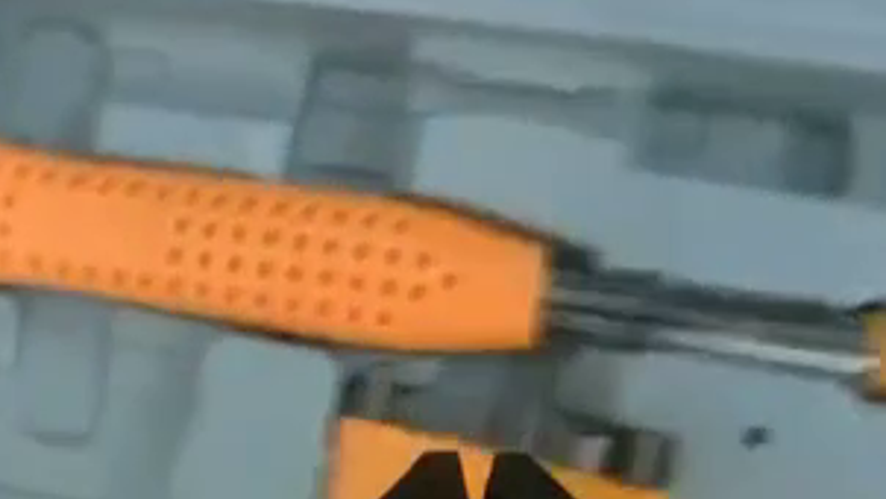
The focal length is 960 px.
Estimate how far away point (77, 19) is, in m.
0.160
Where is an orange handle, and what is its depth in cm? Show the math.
Location: (303, 262)
Edge pixels: (211, 317), (233, 178)
Size in pixels = sqrt((233 - 211)^2 + (317 - 178)^2) = 141 px
Actual size: about 2.2 cm
Depth = focal length * actual size / size in pixels = 960 * 2.2 / 141 = 15.0 cm
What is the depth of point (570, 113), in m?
0.145
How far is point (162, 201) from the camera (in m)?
0.147
